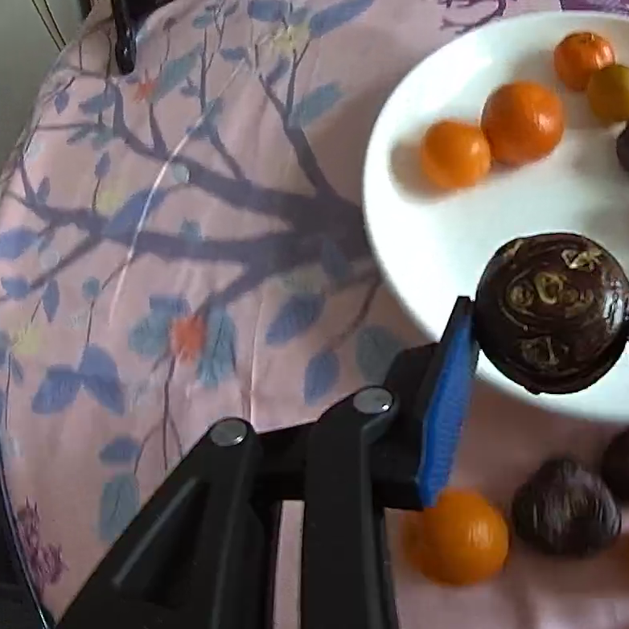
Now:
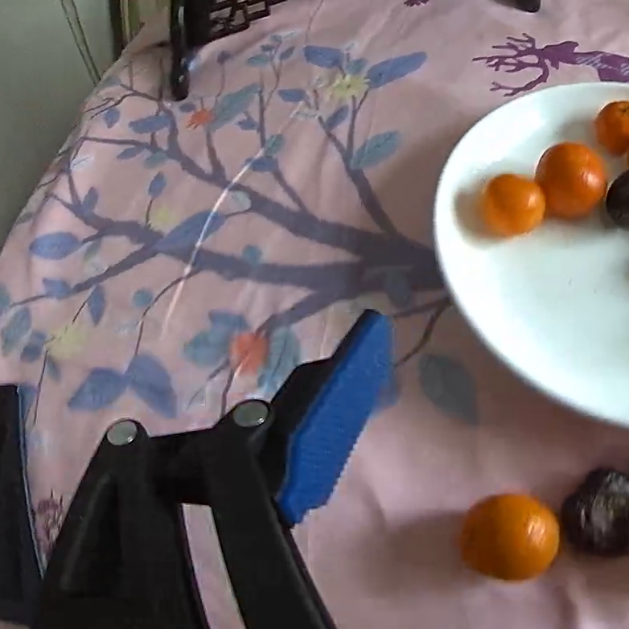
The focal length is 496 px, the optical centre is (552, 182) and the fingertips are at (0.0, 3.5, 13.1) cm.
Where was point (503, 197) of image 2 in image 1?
[442, 148]
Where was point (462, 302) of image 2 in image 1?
[388, 271]
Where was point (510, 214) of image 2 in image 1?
[451, 166]
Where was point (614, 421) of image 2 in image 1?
[568, 407]
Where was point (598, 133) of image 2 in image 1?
[556, 68]
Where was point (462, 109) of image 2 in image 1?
[408, 52]
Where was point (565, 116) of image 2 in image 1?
[518, 51]
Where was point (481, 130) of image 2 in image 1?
[421, 74]
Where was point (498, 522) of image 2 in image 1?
[438, 524]
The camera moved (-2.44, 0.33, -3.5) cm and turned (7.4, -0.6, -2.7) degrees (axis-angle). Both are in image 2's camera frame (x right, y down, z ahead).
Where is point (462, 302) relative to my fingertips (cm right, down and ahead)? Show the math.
In image 1: (388, 271)
Lens distortion: small
With the camera's turn undone = (388, 271) rotated by (-7.4, 0.6, 2.7) degrees = (383, 331)
Shift in x = 383 - 462 = -79 px
Pixels from centre = 383 - 552 = -169 px
Depth = (focal length * move right - pixels from centre * move ahead) / shift = (496 * (-2.44) - (-169) * (-3.5)) / (-79) = (-1210.24 - 591.5) / (-79) = -1801.74 / (-79) = 22.8 cm
Right of the camera ~ -4.3 cm
Down from the camera ~ 5.7 cm
From the fingertips = (right, down, depth) - fingertips = (-4.3, 5.7, 22.8) - (0.0, 3.5, 13.1) = (-4.3, 2.2, 9.7) cm
Between the fingers? no
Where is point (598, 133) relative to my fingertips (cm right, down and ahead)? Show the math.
In image 1: (556, 68)
Lens distortion: small
With the camera's turn undone = (556, 68) rotated by (-7.4, 0.6, 2.7) degrees = (565, 134)
Shift in x = 565 - 598 = -33 px
Pixels from centre = 565 - 552 = 13 px
Depth = (focal length * move right - pixels from centre * move ahead) / shift = (496 * (-2.44) - 13 * (-3.5)) / (-33) = (-1210.24 - (-45.5)) / (-33) = -1164.74 / (-33) = 35.3 cm
Right of the camera = (x - centre x) * depth / focal length = (598 - 552) * 35.3 / 496 = 3.3 cm
Down from the camera = (y - centre y) * depth / focal length = (133 - 182) * 35.3 / 496 = -3.5 cm
From the fingertips = (right, down, depth) - fingertips = (3.3, -3.5, 35.3) - (0.0, 3.5, 13.1) = (3.3, -7.0, 22.2) cm
Between the fingers? no
